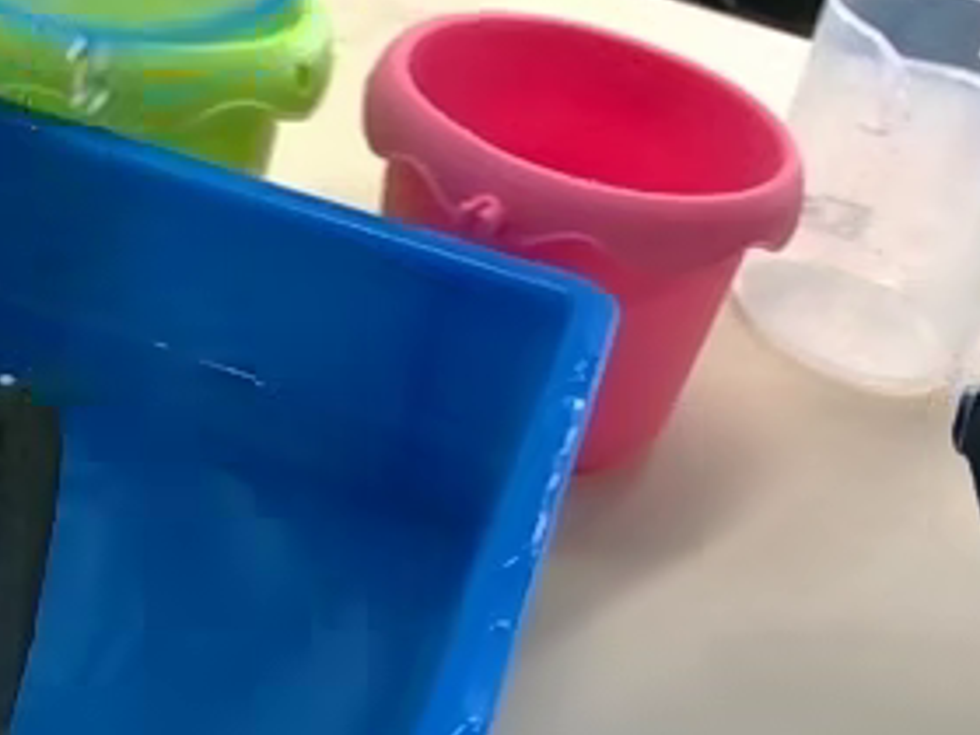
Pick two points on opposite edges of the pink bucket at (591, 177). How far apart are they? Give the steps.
Real span ≈ 10.7 cm
Edges: (470, 20), (709, 331)
Apparent span = √((709 − 470)² + (331 − 20)²) = 392 px
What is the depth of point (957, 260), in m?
0.422
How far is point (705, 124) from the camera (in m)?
0.386
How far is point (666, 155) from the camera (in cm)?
39.5
